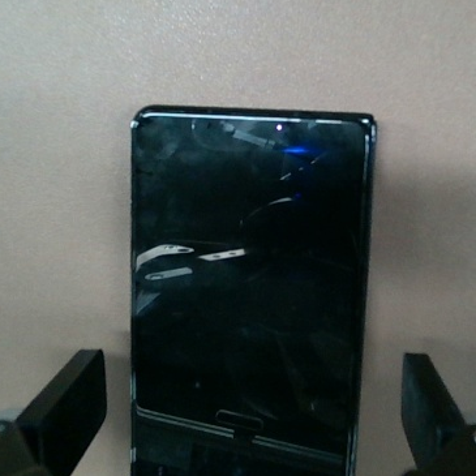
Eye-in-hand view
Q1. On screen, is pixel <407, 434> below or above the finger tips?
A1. below

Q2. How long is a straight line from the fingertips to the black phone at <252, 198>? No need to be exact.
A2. 6 centimeters

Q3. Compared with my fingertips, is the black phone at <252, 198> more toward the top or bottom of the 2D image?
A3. top

